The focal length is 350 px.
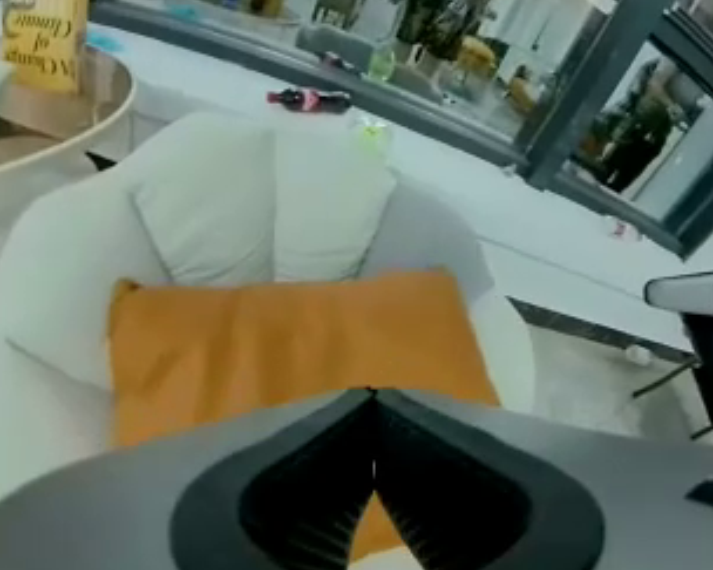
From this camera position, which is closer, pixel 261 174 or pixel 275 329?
pixel 275 329

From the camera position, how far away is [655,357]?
131.3 centimetres

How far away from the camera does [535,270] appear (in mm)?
980

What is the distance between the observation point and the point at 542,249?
36.69 inches

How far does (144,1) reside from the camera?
2.871 ft

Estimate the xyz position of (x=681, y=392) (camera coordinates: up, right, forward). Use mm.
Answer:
(-550, 1439, 1253)

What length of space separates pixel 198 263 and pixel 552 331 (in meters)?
1.183

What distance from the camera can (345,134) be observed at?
0.605 metres

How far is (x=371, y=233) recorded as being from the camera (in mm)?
629

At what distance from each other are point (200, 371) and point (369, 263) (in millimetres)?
348

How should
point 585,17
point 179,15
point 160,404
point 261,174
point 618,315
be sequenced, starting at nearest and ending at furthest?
point 160,404
point 261,174
point 585,17
point 179,15
point 618,315

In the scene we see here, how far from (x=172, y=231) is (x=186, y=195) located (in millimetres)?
56

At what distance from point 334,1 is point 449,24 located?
1.247 feet

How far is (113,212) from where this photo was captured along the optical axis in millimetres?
425

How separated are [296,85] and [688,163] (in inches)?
61.30

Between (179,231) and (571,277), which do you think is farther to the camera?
(571,277)

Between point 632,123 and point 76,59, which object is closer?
point 76,59

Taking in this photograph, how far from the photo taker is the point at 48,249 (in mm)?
359

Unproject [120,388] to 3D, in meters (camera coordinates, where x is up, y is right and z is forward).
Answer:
(-0.132, -0.281, 0.386)

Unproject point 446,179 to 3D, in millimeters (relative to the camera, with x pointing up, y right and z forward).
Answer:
(272, 237, 874)

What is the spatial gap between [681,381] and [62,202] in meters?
2.172

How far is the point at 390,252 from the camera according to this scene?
2.063 feet

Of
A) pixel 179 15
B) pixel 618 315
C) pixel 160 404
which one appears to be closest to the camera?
pixel 160 404
